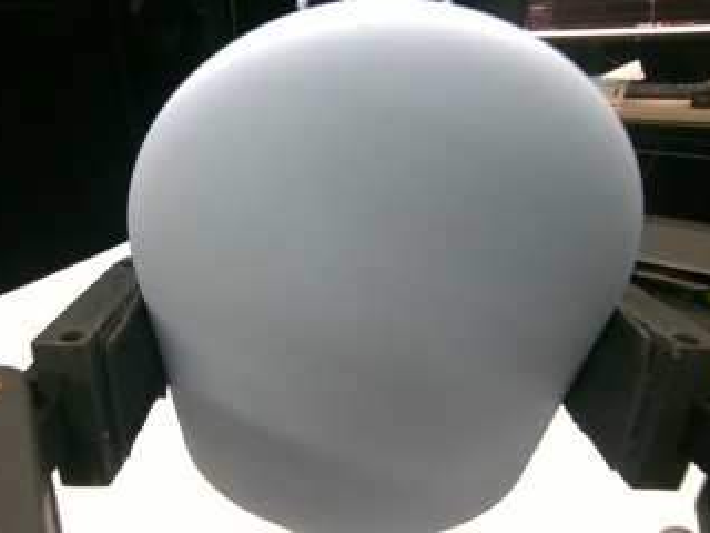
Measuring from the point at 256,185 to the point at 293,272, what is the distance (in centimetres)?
1.3

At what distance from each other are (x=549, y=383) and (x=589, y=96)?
4.5 cm

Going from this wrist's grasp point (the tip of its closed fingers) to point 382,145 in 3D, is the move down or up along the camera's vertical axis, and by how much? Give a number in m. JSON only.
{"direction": "up", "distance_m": 0.022}

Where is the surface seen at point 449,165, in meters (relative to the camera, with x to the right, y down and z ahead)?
(0.012, -0.013, 0.062)

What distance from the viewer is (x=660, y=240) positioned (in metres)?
1.548

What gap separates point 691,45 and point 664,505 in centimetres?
142.5

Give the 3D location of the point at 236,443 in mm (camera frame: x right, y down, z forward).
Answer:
(-21, 31, 82)

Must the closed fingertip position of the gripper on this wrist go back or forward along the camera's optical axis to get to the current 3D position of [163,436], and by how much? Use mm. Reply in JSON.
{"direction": "forward", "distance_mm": 209}

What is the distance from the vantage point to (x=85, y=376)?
0.063 metres

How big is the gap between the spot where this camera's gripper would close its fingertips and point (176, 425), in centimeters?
27.4

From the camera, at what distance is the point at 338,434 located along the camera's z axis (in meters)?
0.078

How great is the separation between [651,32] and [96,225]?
158.9 cm

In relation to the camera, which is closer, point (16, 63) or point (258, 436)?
point (258, 436)

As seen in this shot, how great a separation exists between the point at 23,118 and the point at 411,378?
1.346m

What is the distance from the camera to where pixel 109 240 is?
4.575 feet

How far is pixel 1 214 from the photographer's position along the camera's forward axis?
1092 millimetres

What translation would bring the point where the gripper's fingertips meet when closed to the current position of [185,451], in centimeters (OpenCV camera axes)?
(-11.1, 11.7, 19.8)

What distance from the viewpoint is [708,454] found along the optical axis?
71 millimetres

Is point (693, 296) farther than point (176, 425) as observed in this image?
Yes

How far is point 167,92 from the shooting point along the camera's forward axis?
1.440 metres

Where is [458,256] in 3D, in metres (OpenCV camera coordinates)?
(0.014, -0.001, 0.066)

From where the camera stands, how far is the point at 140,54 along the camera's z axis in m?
1.326

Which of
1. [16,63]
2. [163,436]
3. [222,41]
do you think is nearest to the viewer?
[163,436]

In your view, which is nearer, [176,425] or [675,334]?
[675,334]

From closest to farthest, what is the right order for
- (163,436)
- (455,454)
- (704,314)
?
1. (455,454)
2. (163,436)
3. (704,314)

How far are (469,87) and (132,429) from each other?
0.071m

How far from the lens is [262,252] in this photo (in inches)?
2.59
